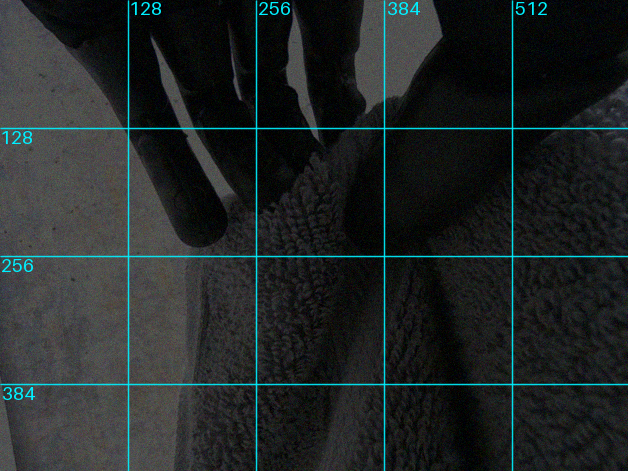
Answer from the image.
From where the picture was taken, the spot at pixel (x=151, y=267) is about 661 millimetres away.
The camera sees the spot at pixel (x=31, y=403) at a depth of 592 millimetres.
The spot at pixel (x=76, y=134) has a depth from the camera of 680 millimetres.
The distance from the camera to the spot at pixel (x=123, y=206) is 673 millimetres.
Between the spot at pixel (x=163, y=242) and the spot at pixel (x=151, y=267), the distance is 46 millimetres.
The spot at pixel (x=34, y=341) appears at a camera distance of 610 millimetres.
